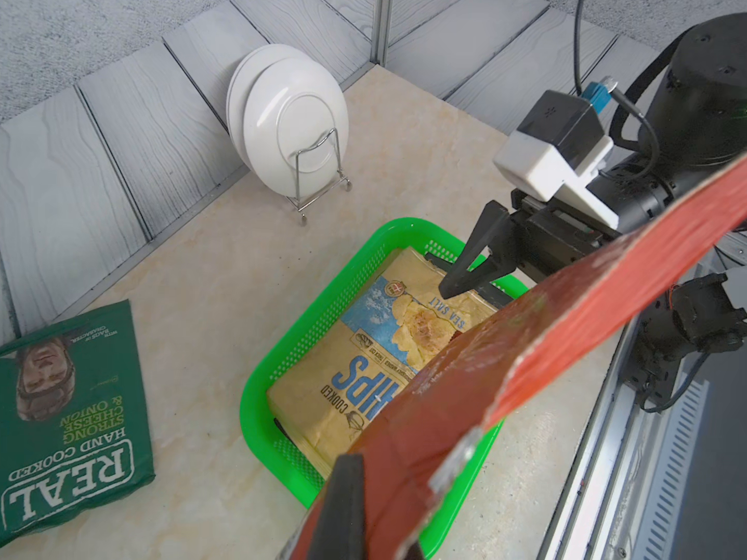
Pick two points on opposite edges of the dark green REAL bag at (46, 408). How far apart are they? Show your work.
Actual size ≈ 24.4 cm
Edge pixels: (34, 333), (66, 521)
Apparent size = √((66 − 34)² + (521 − 333)²) = 191 px
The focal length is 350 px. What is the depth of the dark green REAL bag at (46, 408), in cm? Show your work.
Depth = focal length × actual size / apparent size = 350 × 24.4 / 191 = 44.7 cm
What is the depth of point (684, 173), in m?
0.23
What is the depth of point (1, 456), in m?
0.43
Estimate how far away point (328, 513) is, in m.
0.07
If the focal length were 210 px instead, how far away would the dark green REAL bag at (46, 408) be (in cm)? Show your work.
Depth = focal length × actual size / apparent size = 210 × 24.4 / 191 = 26.8 cm
